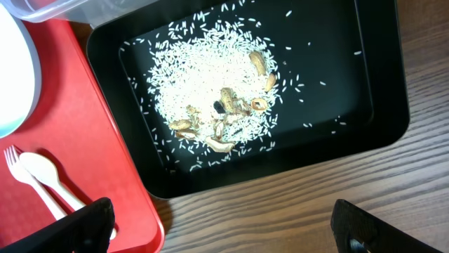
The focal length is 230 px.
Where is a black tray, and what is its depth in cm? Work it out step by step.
Position in the image: (346, 27)
Edge pixels: (112, 111), (400, 46)
Span in the image = √((400 − 112)² + (111 − 46)²) = 295 px
Actual span ≈ 27.2 cm
Distance from the camera = focal length × actual span ÷ span in the image = 230 × 27.2 ÷ 295 = 21.2 cm
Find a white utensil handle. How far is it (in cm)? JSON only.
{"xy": [47, 199], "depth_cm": 30.6}
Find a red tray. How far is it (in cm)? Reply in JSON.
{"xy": [69, 132], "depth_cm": 28.2}
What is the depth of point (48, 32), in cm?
25.2
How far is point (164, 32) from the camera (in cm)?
24.0
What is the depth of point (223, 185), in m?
0.247
